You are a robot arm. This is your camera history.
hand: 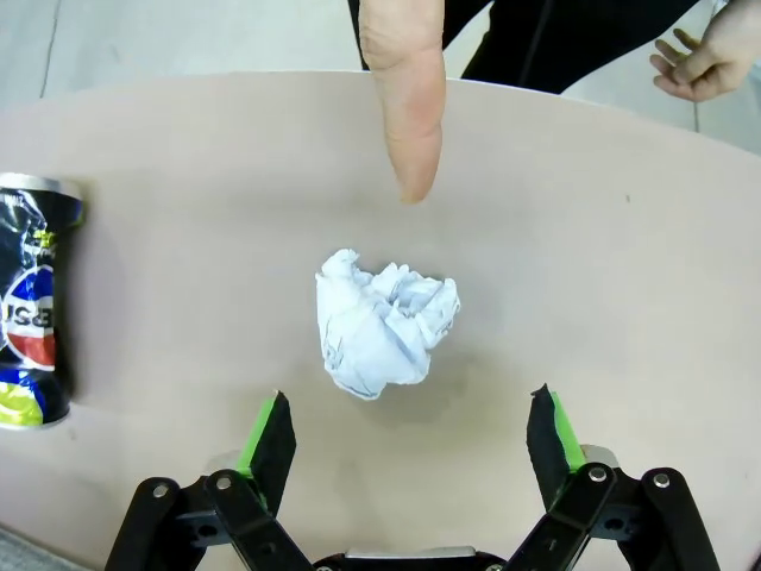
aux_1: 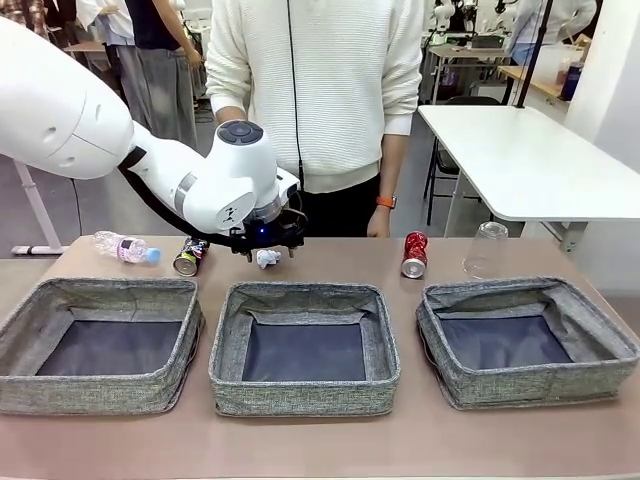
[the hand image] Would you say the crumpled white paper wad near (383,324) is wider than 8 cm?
no
